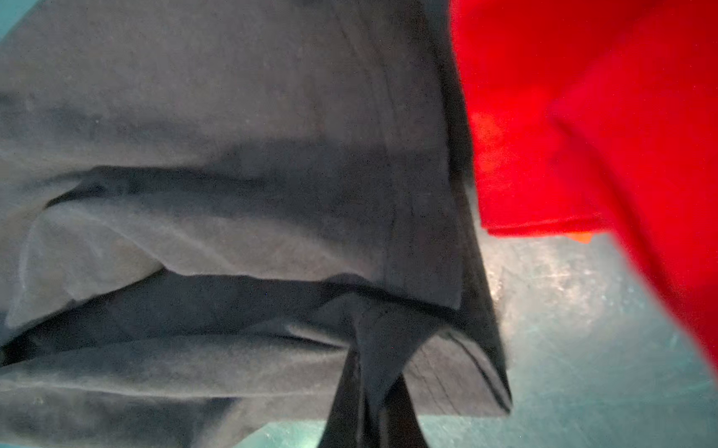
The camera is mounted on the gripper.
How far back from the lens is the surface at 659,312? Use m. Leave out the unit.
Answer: 0.104
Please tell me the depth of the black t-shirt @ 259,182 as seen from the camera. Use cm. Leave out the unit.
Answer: 11.8
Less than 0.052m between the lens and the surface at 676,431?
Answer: No.
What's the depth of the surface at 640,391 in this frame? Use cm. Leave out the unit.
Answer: 11.8
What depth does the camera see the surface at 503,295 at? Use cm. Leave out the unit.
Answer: 11.9
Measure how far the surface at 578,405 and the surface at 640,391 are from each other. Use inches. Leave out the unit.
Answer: 0.9
